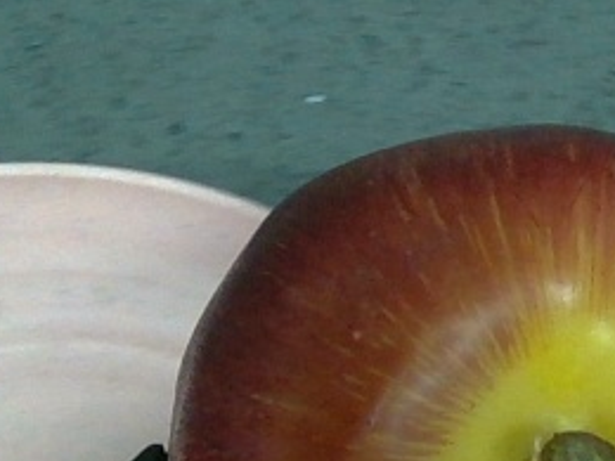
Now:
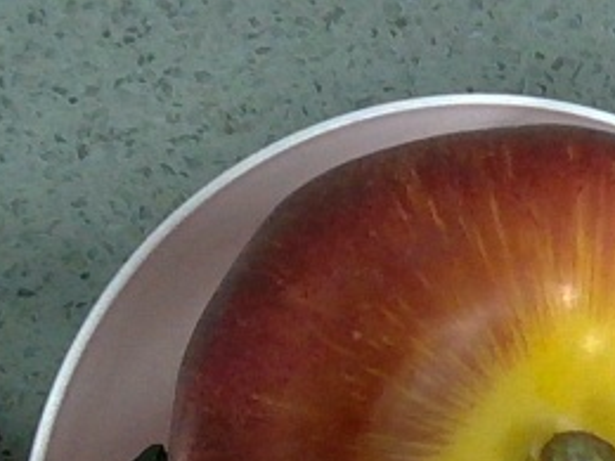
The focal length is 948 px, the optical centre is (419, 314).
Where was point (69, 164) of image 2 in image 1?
hidden
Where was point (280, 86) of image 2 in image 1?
out of view
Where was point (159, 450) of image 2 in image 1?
on the gripper
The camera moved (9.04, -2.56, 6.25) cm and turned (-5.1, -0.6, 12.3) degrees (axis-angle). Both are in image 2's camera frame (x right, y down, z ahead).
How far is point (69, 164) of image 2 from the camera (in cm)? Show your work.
Match in image 1: hidden, so can't triangulate
Depth by eye ≈ 17.4 cm
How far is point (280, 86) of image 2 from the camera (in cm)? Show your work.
Match in image 1: out of view, so can't triangulate
Depth by eye ≈ 18.3 cm
